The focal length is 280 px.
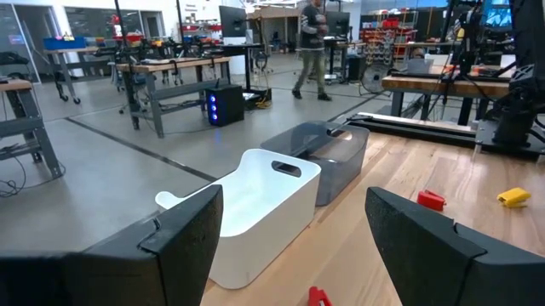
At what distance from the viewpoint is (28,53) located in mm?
4923

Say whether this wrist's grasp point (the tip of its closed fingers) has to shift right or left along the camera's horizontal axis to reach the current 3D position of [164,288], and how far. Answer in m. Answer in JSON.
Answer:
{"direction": "left", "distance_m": 0.034}

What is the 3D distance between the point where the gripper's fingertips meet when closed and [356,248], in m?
0.28

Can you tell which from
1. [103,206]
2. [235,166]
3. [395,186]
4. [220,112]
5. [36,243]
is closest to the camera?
[395,186]

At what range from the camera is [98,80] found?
636.4 centimetres

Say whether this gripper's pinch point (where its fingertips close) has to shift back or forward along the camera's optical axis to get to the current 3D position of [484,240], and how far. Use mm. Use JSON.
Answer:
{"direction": "back", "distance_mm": 45}

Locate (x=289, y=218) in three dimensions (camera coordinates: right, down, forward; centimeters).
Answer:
(1.8, 7.7, 33.6)

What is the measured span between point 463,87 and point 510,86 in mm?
752

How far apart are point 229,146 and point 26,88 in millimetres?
1752

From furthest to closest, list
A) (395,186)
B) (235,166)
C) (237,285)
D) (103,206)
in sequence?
(235,166) → (103,206) → (395,186) → (237,285)

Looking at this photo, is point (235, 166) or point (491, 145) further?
point (235, 166)

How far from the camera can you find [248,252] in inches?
11.04

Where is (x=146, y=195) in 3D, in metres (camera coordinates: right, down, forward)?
(-0.997, 0.317, 2.148)

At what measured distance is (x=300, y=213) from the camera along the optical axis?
36.2 centimetres

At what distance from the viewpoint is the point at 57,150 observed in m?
3.07

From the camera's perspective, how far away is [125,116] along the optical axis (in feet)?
14.36

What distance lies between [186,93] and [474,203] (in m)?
3.40

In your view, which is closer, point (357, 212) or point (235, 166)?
point (357, 212)

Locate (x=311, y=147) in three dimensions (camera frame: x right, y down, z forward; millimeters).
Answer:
(83, -18, 620)

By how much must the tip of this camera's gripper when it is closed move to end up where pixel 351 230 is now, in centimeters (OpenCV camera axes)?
(9.7, 8.7, 27.5)

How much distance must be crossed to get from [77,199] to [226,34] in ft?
9.50

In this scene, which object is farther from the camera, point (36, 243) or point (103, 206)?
point (103, 206)

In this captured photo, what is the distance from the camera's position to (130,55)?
341.2 centimetres

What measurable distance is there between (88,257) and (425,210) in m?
0.08

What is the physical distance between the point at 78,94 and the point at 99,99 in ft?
2.42

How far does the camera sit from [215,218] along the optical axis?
91mm

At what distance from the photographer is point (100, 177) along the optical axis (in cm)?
246.3
